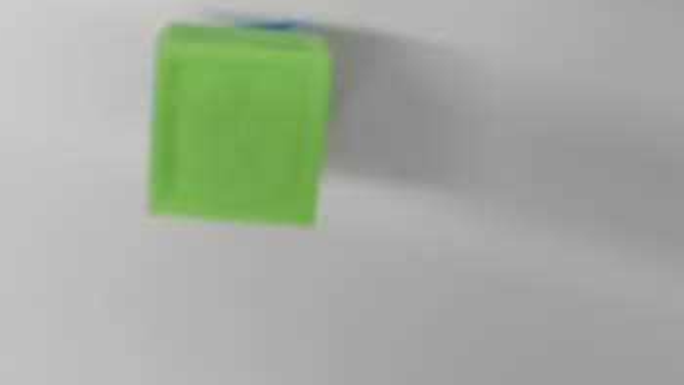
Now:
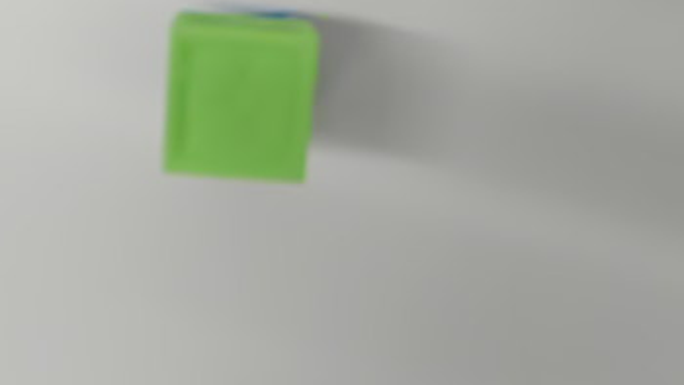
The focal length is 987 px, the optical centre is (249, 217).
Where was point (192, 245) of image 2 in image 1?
[185, 287]
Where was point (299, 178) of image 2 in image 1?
[309, 220]
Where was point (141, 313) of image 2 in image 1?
[129, 364]
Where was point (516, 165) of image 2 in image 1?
[550, 193]
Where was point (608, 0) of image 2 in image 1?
[653, 7]
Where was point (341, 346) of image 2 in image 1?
out of view
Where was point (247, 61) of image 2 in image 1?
[246, 83]
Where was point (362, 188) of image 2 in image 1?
[376, 221]
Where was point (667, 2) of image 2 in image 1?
out of view
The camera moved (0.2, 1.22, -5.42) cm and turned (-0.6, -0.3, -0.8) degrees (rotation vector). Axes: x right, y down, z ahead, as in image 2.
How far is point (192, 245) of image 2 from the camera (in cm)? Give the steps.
Match in image 1: (185, 287)
Lens distortion: small
With the camera's turn undone = (185, 287) rotated by (0.6, 0.3, 0.8) degrees = (189, 276)
Shift in y = 276 - 245 = 31 px
Pixels from centre = 276 - 217 = 59 px
Depth = (focal length * move down - pixels from centre * move ahead) / shift = (987 * 1.22 - 59 * (-5.42)) / 31 = (1204.14 - (-319.78)) / 31 = 1523.92 / 31 = 49.2 cm
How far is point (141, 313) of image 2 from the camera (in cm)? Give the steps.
Match in image 1: (129, 364)
Lens distortion: small
With the camera's turn undone = (129, 364) rotated by (0.6, 0.3, 0.8) degrees = (132, 352)
Shift in y = 352 - 313 = 39 px
Pixels from centre = 352 - 217 = 135 px
Depth = (focal length * move down - pixels from centre * move ahead) / shift = (987 * 1.22 - 135 * (-5.42)) / 39 = (1204.14 - (-731.7)) / 39 = 1935.84 / 39 = 49.6 cm
